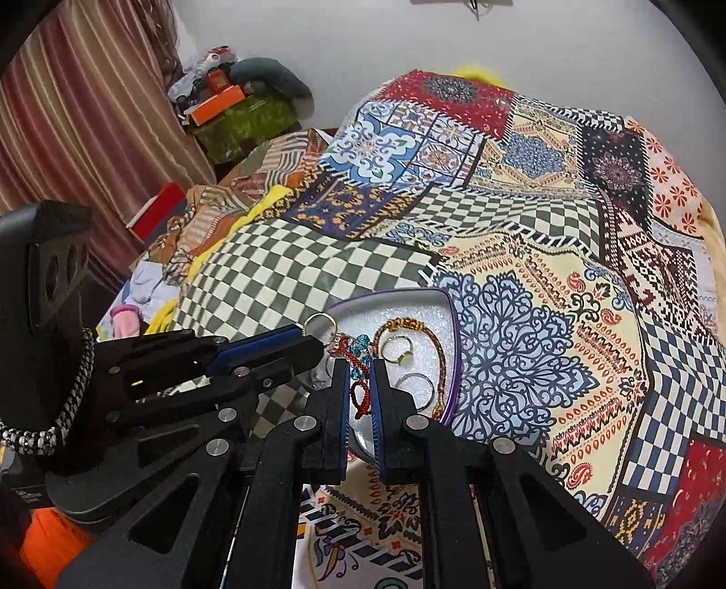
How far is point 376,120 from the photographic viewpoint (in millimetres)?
379

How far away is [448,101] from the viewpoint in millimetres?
394

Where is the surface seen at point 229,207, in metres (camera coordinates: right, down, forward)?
(-0.391, -0.289, 0.788)

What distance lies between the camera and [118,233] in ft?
3.86

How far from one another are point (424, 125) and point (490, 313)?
35.0cm

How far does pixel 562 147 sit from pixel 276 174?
791 mm

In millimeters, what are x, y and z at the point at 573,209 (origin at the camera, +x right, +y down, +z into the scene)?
(216, -89, 202)

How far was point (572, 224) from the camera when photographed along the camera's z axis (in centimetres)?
18.9

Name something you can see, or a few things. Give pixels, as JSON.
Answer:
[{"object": "braided gold-and-red bracelet", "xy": [411, 324]}, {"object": "thin silver hoop", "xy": [415, 390]}, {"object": "red cord bracelet", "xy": [359, 394]}]

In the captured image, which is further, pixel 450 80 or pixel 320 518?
pixel 450 80

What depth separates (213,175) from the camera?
1.52 metres

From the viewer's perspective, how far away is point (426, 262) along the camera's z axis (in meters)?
0.20

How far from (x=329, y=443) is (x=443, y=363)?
0.09 metres

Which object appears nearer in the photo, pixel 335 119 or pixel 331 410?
pixel 331 410

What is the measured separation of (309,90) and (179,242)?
46.32 inches

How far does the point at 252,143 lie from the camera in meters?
1.03

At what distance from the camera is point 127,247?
124.6 cm

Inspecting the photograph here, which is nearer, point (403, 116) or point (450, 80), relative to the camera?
point (403, 116)
